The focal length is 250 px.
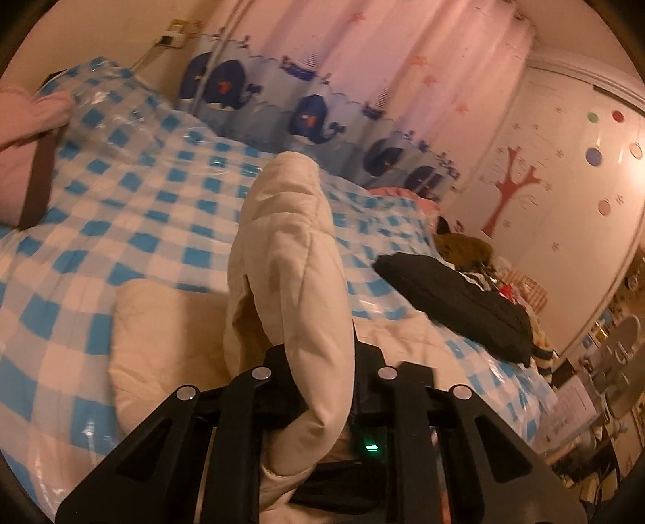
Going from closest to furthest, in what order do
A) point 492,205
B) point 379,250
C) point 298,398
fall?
1. point 298,398
2. point 379,250
3. point 492,205

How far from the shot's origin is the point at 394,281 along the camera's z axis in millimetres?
652

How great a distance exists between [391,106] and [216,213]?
3.159 ft

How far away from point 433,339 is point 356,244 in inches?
19.78

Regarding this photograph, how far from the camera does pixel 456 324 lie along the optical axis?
1.895 ft

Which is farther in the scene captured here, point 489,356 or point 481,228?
point 481,228

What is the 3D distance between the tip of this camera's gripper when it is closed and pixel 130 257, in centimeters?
36.8

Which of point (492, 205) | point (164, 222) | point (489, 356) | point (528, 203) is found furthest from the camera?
point (492, 205)

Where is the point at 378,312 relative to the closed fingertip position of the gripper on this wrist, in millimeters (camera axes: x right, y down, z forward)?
(132, 76, 429)

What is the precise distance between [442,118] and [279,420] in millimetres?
1547

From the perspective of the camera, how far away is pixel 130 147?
18.80 inches

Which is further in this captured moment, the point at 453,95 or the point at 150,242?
the point at 453,95

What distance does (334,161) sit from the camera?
45.16 inches

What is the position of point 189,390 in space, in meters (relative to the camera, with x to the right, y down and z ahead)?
(-0.045, 0.043, 0.069)

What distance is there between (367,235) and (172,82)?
3.544 feet

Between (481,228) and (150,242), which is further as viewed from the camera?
(481,228)

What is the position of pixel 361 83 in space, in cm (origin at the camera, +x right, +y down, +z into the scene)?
(18.6, -82.8, 92.2)

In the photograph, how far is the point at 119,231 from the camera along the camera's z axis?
1.170ft

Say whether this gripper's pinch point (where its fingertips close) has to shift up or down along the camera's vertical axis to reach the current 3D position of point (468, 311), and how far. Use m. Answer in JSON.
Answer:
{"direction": "down", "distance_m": 0.094}

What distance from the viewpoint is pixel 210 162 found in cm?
70.2

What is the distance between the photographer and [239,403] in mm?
66

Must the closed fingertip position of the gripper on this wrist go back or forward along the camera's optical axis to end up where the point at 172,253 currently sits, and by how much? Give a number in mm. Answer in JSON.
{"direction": "forward", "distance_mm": 275}

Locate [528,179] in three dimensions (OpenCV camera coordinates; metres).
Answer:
(1.344, -0.547, 1.135)

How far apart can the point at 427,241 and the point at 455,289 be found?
0.59 metres

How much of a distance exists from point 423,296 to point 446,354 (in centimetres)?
27.0

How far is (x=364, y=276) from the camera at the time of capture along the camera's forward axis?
26.66 inches

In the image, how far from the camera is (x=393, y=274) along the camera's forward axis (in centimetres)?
65.7
